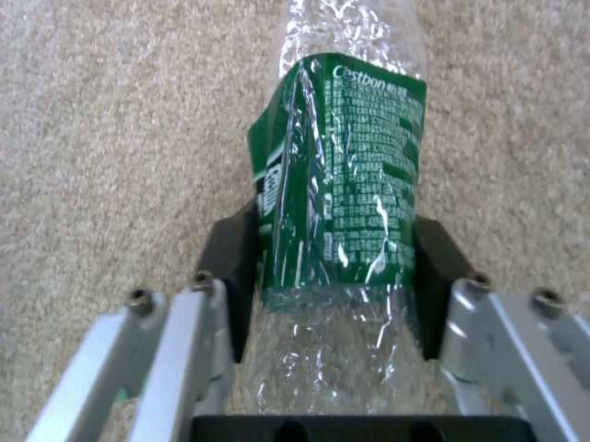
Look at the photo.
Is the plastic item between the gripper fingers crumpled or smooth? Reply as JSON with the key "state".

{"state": "crumpled"}

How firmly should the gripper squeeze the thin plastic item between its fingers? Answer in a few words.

Gently but securely

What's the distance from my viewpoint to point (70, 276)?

15.7 centimetres

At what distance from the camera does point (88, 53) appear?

19.2 centimetres

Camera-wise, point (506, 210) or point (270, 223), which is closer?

point (270, 223)

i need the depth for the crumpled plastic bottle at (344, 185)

9.2 centimetres

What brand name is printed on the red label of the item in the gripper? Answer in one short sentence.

The label is green, not red, and the brand printed on it is Cestbon.

